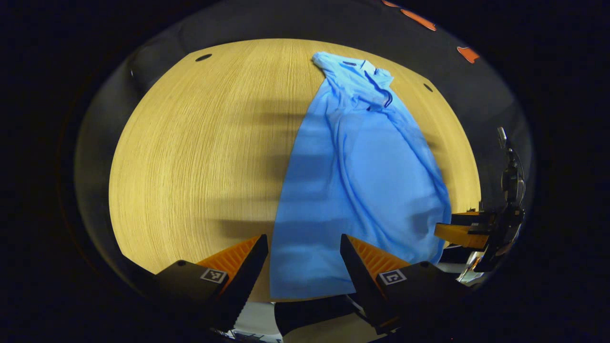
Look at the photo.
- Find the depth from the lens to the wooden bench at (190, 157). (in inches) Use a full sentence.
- Seen from the camera, the wooden bench at (190, 157) lies at a depth of 6.7 inches.
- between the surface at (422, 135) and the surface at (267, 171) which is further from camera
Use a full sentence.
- In this photo, of the surface at (422, 135) and the surface at (267, 171), the more distant one is the surface at (422, 135).
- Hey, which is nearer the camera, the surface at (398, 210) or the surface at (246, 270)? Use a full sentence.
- Of the surface at (398, 210) and the surface at (246, 270), the shallower in depth is the surface at (246, 270).
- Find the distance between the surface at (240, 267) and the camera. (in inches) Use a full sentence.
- The z-distance from the camera to the surface at (240, 267) is 3.1 inches.
